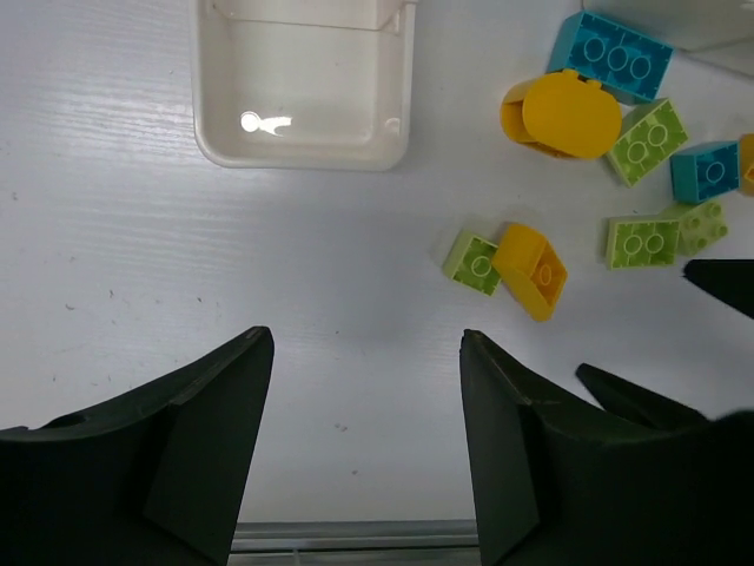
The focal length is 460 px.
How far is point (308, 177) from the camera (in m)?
0.278
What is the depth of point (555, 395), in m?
0.090
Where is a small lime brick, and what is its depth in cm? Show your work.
Position in the image: (702, 221)
Edge pixels: (680, 232), (722, 213)
Size in pixels = sqrt((722 - 680)^2 + (232 - 213)^2) = 46 px
Physical size ≈ 2.9 cm
Distance = focal length * physical size / size in pixels = 460 * 2.9 / 46 = 29.0 cm
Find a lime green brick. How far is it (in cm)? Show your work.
Position in the image: (653, 135)
Edge pixels: (611, 164), (677, 114)
Size in pixels = sqrt((677 - 611)^2 + (164 - 114)^2) = 83 px
Physical size ≈ 4.9 cm
Distance = focal length * physical size / size in pixels = 460 * 4.9 / 83 = 27.2 cm
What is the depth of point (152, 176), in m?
0.264
